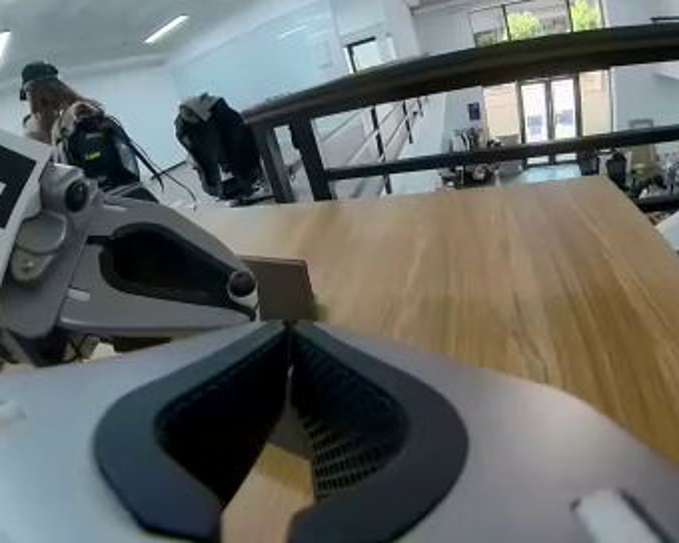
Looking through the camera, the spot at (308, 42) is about 4154 mm away.
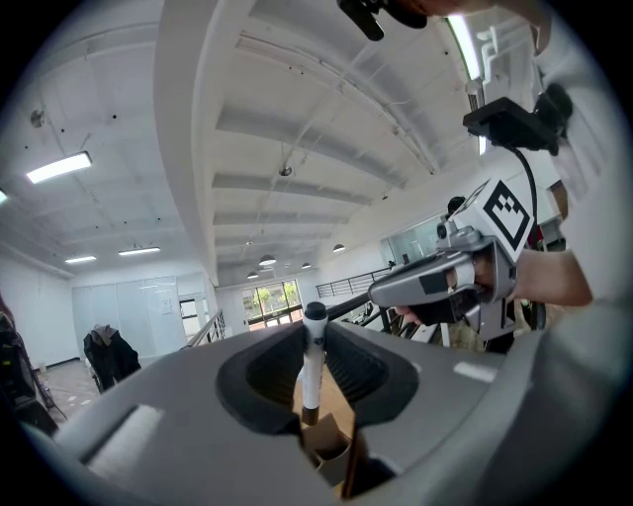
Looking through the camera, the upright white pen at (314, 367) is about 102 mm away.
